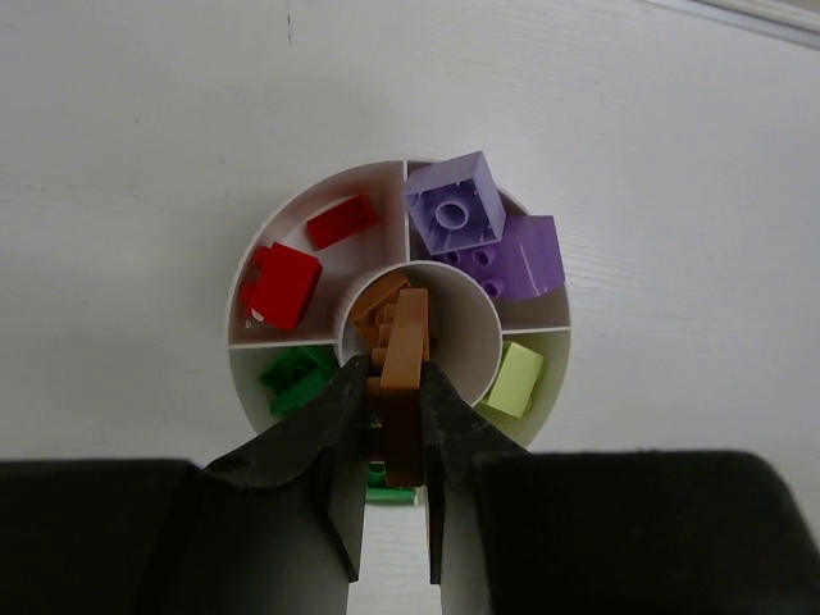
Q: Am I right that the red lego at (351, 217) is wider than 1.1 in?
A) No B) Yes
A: A)
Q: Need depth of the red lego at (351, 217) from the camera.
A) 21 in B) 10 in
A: B)
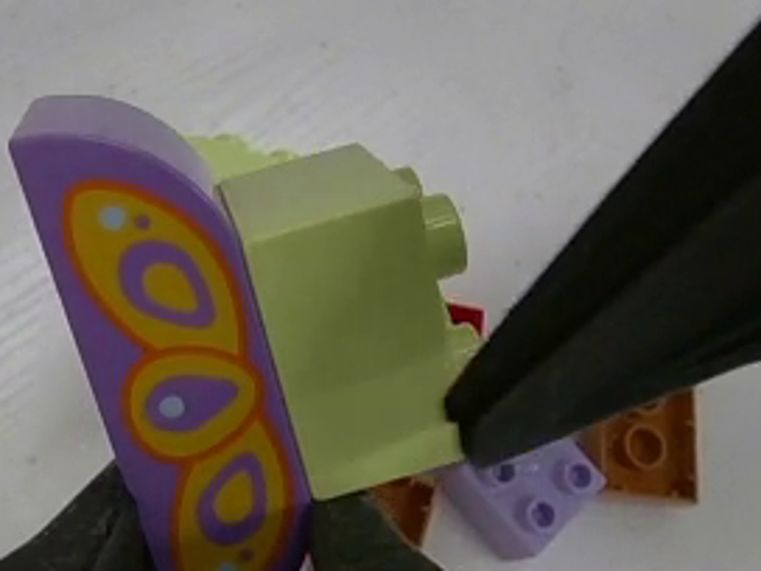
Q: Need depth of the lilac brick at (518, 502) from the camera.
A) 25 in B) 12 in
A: B)
